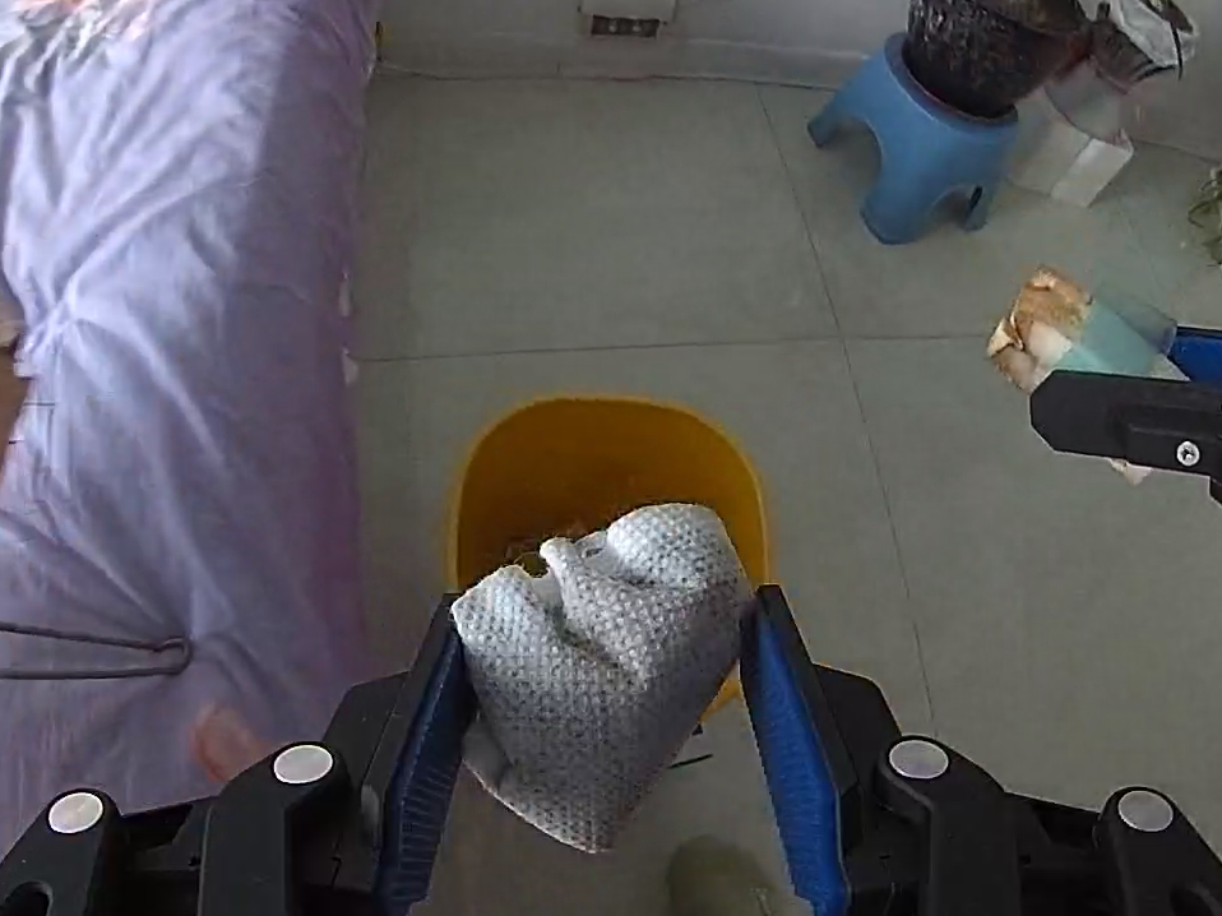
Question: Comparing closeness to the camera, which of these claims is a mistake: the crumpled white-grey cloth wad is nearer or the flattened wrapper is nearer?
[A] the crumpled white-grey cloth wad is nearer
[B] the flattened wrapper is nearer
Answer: [B]

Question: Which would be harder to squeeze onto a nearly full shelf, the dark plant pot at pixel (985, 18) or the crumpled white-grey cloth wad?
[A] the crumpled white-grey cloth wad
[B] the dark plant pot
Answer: [B]

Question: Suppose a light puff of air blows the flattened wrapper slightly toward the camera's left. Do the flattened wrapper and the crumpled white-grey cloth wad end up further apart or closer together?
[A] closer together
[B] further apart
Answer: [A]

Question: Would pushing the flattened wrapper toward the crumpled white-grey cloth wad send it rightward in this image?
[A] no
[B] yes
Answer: [A]

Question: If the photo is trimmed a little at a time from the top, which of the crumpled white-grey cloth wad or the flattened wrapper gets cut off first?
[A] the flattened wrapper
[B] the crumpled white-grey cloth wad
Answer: [A]

